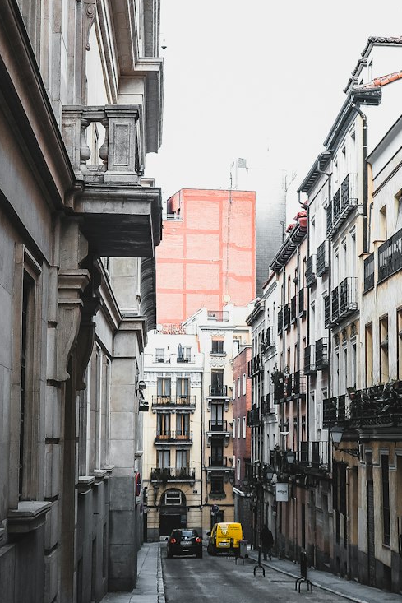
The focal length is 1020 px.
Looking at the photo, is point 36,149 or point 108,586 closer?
point 36,149

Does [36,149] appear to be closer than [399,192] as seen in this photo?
Yes

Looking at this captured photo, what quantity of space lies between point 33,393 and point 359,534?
2269 cm

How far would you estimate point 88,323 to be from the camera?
16.2 metres

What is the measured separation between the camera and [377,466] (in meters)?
29.8

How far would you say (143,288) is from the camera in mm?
40029

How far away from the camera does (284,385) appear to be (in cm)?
5237

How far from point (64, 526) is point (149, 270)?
2246 centimetres

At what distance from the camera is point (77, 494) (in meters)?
17.3

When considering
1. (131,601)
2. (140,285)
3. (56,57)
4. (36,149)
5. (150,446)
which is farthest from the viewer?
(150,446)

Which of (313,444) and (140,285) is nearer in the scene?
(140,285)

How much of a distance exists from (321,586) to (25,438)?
20105 millimetres

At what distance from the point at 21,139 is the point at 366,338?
23.7 metres

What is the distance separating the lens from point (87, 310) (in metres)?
15.8

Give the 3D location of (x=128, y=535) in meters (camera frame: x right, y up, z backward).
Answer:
(-1.94, -6.27, -27.49)

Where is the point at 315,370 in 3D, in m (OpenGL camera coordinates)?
(4.88, -2.95, -43.55)

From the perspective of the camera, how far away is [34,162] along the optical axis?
11.1 m

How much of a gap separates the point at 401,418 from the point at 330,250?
14.7m

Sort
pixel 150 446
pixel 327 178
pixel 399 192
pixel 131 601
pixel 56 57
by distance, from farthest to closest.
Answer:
pixel 150 446
pixel 327 178
pixel 399 192
pixel 131 601
pixel 56 57

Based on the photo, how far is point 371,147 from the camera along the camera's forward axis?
3270 cm

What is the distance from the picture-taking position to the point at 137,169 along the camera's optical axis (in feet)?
48.5

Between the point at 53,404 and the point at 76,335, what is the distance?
1.32 metres

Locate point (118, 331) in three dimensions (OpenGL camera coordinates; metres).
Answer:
(-2.28, -0.82, -28.49)
